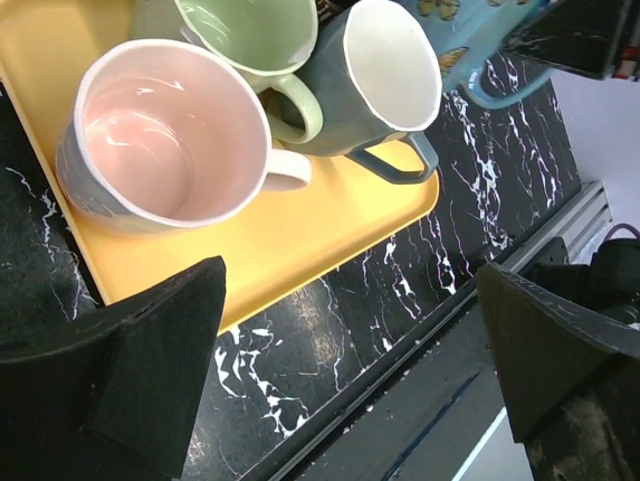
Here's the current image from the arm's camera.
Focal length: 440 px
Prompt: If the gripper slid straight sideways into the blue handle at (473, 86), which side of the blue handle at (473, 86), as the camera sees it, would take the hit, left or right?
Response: left

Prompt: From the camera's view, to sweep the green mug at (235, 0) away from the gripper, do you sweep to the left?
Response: yes

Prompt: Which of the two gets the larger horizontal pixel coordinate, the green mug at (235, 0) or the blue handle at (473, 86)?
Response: the blue handle

